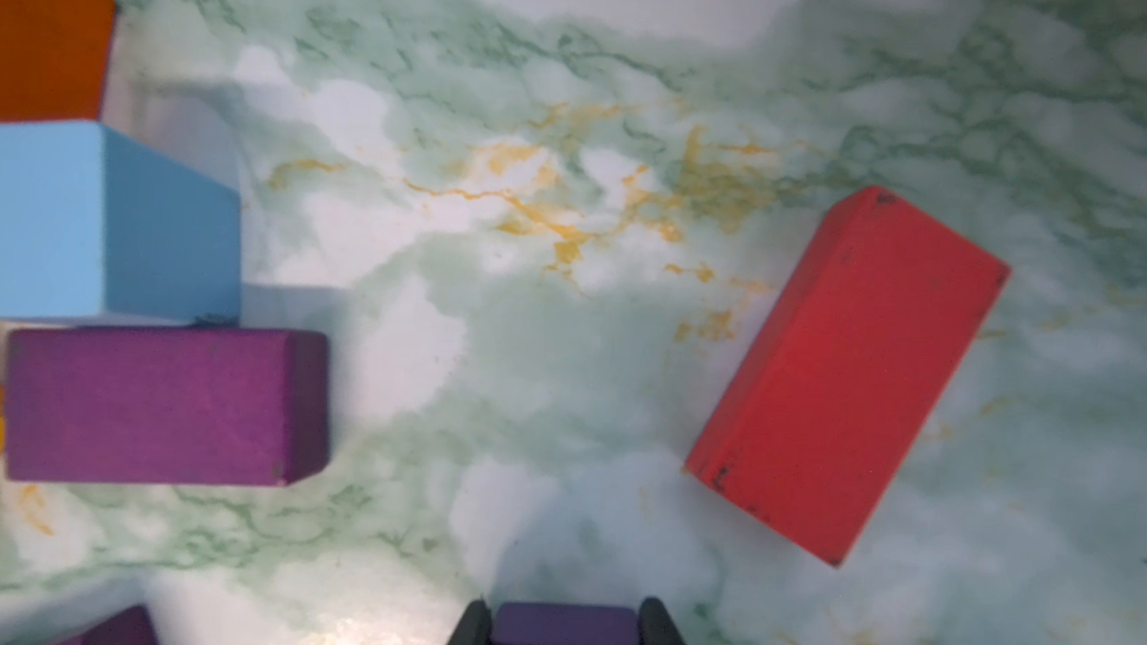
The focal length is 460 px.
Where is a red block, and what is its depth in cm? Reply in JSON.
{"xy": [891, 292], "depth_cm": 8.5}
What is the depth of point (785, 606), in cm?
10.0
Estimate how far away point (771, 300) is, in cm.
10.1
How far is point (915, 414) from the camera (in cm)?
8.5
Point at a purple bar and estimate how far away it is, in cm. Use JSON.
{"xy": [161, 406], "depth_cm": 9.1}
